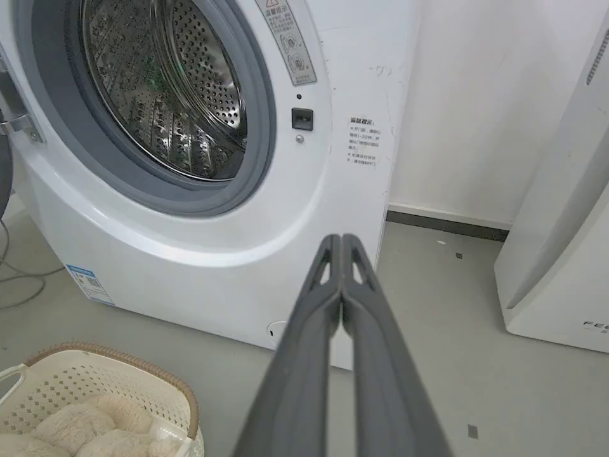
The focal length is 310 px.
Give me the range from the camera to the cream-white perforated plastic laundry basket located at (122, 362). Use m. 0.487 meters
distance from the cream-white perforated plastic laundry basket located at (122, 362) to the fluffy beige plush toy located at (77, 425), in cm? 9.4 centimeters
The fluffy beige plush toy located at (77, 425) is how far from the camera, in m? 0.449 meters
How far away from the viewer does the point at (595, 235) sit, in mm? 426 millimeters
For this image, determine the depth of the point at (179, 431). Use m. 0.525 meters
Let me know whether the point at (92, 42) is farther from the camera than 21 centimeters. yes
